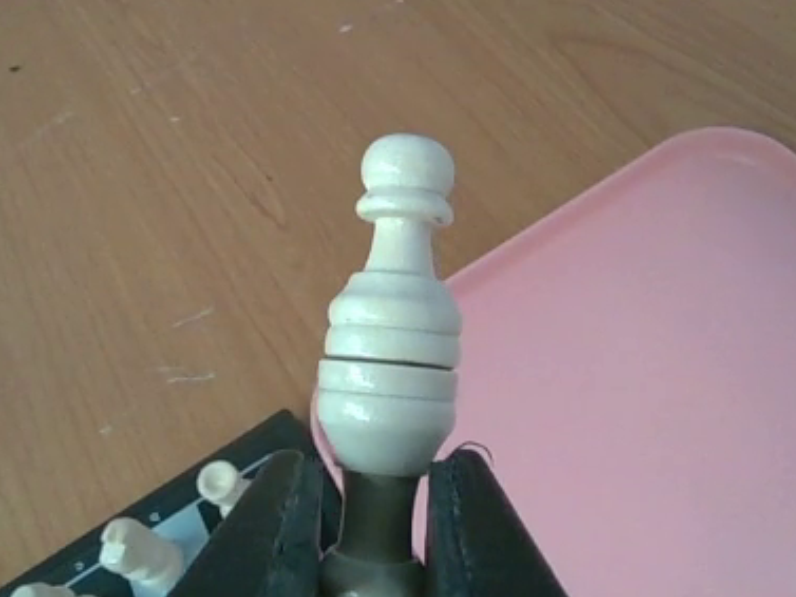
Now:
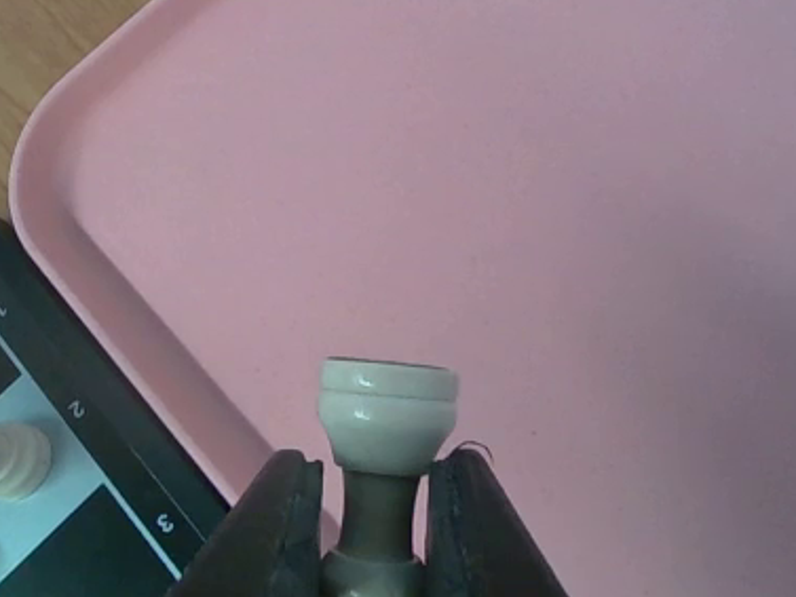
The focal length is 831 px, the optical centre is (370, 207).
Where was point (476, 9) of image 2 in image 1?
[634, 343]
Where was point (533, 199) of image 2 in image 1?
[654, 487]
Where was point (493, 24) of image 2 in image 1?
[644, 356]
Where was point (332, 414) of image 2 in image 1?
moved
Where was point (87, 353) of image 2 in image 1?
hidden
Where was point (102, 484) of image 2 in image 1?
out of view
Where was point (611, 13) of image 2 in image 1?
[728, 366]
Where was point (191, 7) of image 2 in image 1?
hidden
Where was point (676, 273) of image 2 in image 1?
[745, 562]
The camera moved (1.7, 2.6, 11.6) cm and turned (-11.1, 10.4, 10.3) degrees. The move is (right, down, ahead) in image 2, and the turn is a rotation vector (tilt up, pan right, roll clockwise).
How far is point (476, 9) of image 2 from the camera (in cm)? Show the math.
Same point in image 1: (634, 343)
Lens distortion: small
With the camera's turn undone = (634, 343) rotated by (11.1, -10.4, -10.3) degrees = (479, 145)
Disparity in y = 145 − 9 = 136 px
Pixels from centre = 145 − 207 = -62 px
Depth = (focal length × move down − pixels from centre × move ahead) ÷ disparity = (831 × 2.6 − (-62) × 11.6) ÷ 136 = (2160.6 − (-719.2)) ÷ 136 = 2879.8 ÷ 136 = 21.2 cm
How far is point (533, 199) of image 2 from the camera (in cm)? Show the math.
Same point in image 1: (654, 487)
Lens distortion: small
With the camera's turn undone = (654, 487) rotated by (11.1, -10.4, -10.3) degrees = (514, 272)
Disparity in y = 272 − 199 = 73 px
Pixels from centre = 272 − 207 = 65 px
Depth = (focal length × move down − pixels from centre × move ahead) ÷ disparity = (831 × 2.6 − 65 × 11.6) ÷ 73 = (2160.6 − 754) ÷ 73 = 1406.6 ÷ 73 = 19.3 cm
